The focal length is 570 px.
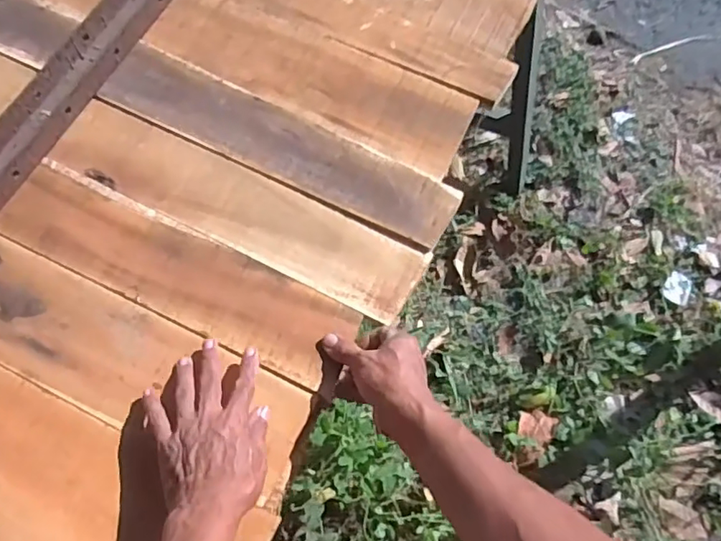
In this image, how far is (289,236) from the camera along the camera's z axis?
0.634 metres

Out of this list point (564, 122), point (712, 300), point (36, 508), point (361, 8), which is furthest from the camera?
point (564, 122)

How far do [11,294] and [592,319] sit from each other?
1270mm

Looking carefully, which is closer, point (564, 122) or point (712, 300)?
point (712, 300)

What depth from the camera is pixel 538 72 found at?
1.875 meters

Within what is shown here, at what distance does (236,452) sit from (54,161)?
16.57 inches

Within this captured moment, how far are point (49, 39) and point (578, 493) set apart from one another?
1.303 m

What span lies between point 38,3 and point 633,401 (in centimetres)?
139.0

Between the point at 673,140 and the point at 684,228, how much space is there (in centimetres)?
33.2

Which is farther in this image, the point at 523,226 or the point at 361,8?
the point at 523,226

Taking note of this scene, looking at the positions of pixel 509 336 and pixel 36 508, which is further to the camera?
pixel 509 336

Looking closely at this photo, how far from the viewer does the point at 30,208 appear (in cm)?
61.6

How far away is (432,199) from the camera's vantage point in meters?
0.664

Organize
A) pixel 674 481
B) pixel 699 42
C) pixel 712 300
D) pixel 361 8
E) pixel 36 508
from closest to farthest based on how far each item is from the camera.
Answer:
pixel 36 508 → pixel 361 8 → pixel 674 481 → pixel 712 300 → pixel 699 42

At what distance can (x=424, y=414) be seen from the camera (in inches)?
18.99

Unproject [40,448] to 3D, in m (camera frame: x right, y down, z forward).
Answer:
(-0.316, 0.176, 0.521)

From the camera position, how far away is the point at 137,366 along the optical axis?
0.559 metres

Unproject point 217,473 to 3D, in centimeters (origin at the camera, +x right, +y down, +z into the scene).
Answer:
(-11.9, 16.8, 45.3)

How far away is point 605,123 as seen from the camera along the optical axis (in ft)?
5.901

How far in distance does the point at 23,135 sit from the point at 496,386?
1.105 metres

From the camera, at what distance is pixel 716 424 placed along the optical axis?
136.3 cm

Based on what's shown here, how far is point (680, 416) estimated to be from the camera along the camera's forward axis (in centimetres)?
136.7

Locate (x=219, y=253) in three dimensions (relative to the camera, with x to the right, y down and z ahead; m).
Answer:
(-0.158, -0.018, 0.616)
